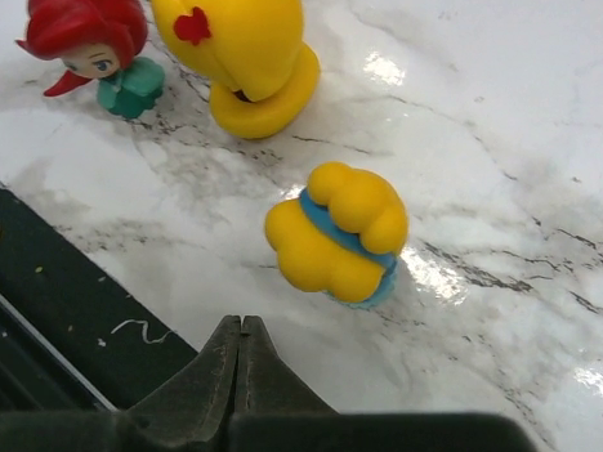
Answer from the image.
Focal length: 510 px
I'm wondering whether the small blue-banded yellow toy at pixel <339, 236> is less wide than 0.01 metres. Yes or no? no
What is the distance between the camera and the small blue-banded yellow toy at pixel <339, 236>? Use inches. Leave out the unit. 4.1
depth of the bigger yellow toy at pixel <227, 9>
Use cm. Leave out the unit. 12.2
